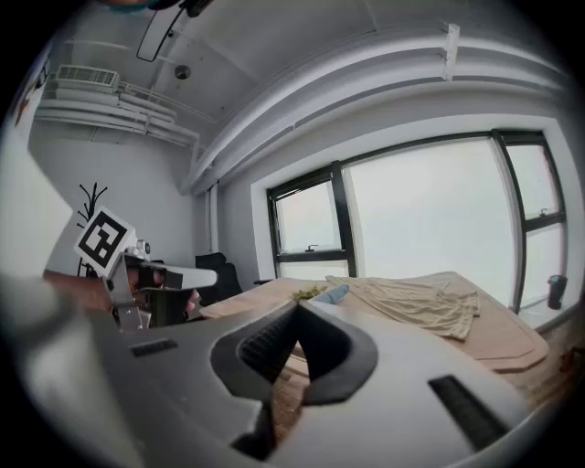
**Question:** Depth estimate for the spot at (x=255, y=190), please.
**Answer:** 63.0 inches

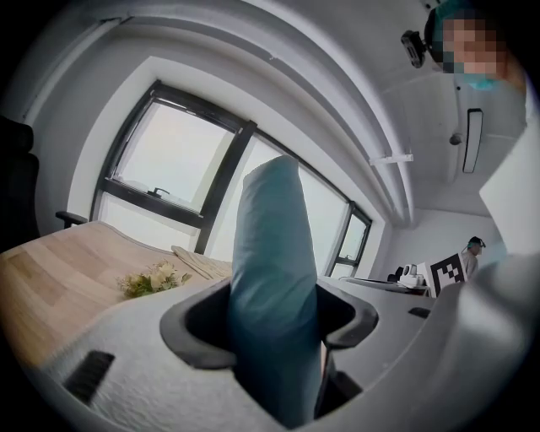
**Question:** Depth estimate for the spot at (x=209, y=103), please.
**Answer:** 30.4 inches

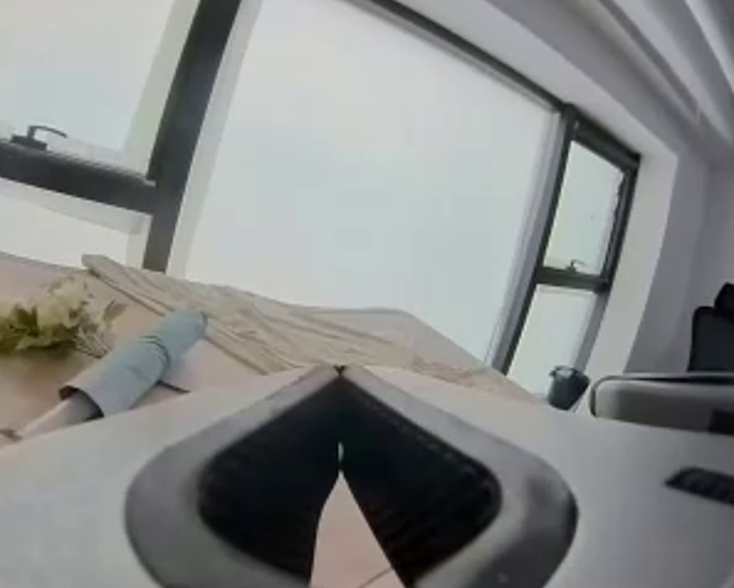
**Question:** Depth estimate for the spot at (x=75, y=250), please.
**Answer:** 37.6 inches

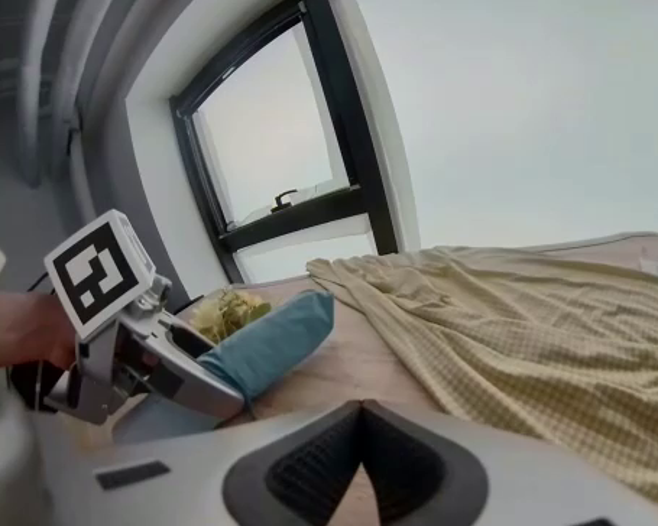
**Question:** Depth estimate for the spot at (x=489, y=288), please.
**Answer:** 9.1 inches

